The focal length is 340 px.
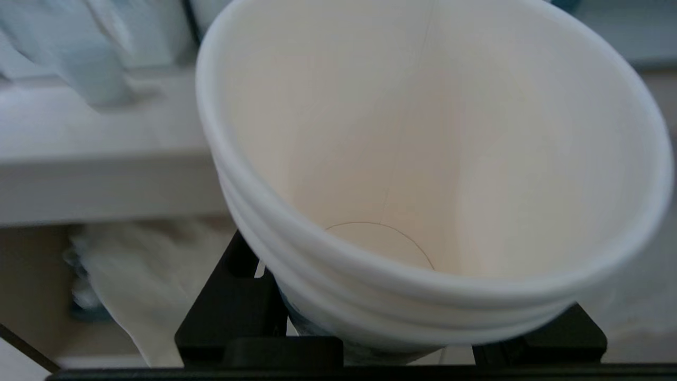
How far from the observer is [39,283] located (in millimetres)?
695

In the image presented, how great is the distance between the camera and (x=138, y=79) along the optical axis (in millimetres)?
549

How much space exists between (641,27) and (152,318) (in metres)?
0.91

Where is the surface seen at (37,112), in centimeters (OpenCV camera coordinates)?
(-41.8, -10.8, 47.2)

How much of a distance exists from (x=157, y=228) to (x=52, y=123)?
0.31 meters

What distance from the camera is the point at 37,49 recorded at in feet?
1.77

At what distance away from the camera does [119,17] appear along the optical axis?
526mm

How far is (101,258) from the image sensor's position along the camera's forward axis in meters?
0.70

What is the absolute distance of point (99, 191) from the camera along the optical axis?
0.42 metres

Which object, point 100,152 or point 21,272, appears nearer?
point 100,152

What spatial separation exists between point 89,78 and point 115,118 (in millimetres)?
63

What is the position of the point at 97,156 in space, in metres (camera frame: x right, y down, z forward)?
(-0.271, -0.039, 0.381)

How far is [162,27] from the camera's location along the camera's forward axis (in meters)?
0.54

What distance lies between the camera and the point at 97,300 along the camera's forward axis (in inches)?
29.13

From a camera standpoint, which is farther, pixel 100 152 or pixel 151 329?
pixel 151 329

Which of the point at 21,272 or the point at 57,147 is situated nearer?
the point at 57,147

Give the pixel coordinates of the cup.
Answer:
[422,158]

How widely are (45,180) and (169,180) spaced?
14.6 centimetres
